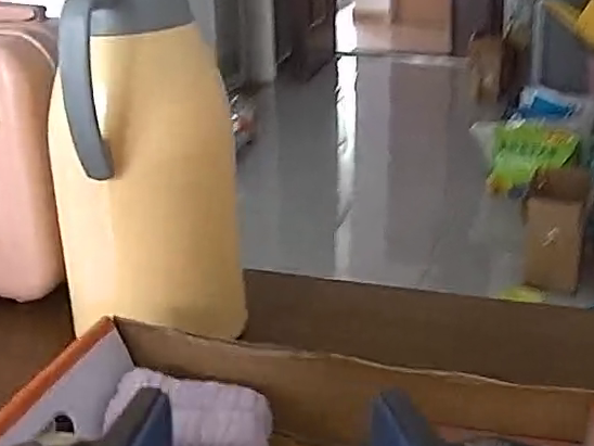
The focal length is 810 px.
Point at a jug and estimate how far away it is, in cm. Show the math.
Position in the image: (142, 145)
Endpoints: (50, 144), (232, 131)
Size in the image = sqrt((232 - 50)**2 + (144 - 131)**2) = 182 px
True size ~ 13.1 cm
Depth = focal length * true size / size in the image = 810 * 13.1 / 182 = 58.3 cm
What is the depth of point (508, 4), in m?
4.430
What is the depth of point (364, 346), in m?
0.618
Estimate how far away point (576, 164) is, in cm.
256.0
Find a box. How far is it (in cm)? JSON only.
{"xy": [557, 200], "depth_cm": 214.5}
